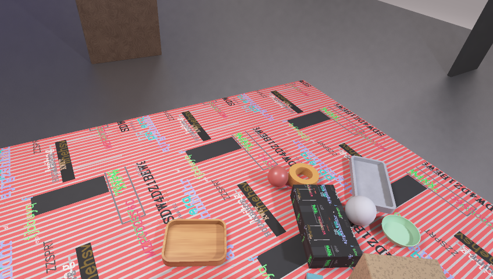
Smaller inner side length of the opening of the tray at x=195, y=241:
63 millimetres
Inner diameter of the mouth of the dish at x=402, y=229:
56 millimetres
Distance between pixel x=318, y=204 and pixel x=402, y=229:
145 millimetres
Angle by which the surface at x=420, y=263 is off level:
0 deg
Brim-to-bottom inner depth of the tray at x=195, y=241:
10 millimetres
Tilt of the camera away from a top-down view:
52 deg
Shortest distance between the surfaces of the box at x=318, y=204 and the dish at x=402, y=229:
60 millimetres
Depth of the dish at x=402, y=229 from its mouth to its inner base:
10 millimetres
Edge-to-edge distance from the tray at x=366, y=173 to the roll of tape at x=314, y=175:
65 millimetres
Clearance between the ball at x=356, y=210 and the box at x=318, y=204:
7 millimetres
